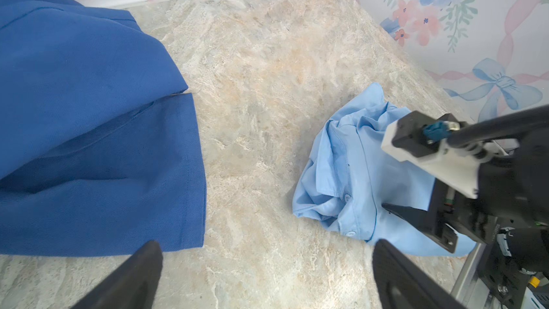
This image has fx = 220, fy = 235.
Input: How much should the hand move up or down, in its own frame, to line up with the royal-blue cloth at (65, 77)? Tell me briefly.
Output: It's 0.9 in up.
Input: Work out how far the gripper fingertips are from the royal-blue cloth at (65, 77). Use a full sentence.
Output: The Euclidean distance from the gripper fingertips to the royal-blue cloth at (65, 77) is 11.6 in.
